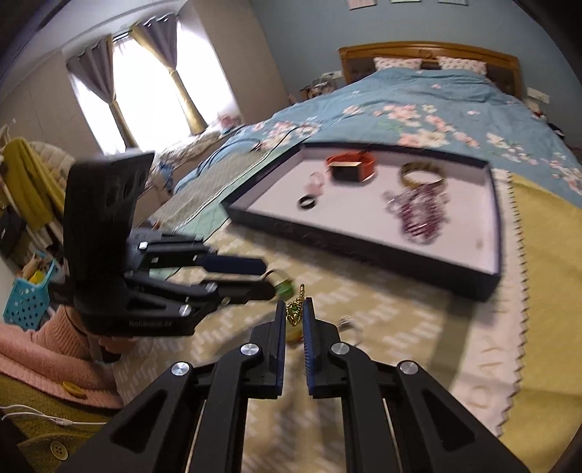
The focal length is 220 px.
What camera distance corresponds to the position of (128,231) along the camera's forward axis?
0.471ft

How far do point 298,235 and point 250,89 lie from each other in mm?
2667

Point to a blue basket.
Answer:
(26,295)

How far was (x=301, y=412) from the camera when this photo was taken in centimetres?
11.4

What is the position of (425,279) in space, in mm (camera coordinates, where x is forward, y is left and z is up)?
(144, -99, -20)

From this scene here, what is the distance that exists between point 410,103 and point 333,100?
0.532 m

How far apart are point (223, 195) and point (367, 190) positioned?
236 mm

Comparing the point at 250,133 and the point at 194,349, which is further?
the point at 250,133

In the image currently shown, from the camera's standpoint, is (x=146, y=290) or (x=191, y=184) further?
(x=191, y=184)

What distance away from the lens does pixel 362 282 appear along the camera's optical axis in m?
0.169

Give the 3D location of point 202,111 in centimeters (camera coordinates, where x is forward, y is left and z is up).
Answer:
(207.1, 104.5, 163.3)

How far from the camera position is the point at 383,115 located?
1.782 ft

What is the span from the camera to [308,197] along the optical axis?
0.265 m

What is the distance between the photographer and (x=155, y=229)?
1.171ft

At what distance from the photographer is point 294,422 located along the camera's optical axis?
0.359ft

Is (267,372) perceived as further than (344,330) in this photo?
No

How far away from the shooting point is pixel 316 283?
18.1 cm

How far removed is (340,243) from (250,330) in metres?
0.101
